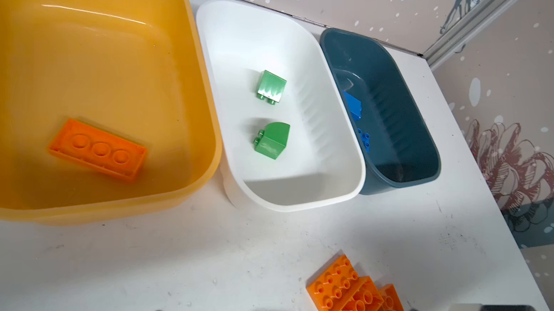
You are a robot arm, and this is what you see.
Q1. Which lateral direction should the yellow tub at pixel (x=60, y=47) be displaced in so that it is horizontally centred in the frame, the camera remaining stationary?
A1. Right.

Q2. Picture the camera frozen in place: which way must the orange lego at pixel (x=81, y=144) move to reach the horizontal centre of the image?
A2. Right.

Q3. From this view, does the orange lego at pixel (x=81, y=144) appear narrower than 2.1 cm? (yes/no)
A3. No.

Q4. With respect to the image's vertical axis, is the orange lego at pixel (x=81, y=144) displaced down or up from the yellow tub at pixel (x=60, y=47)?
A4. Down.

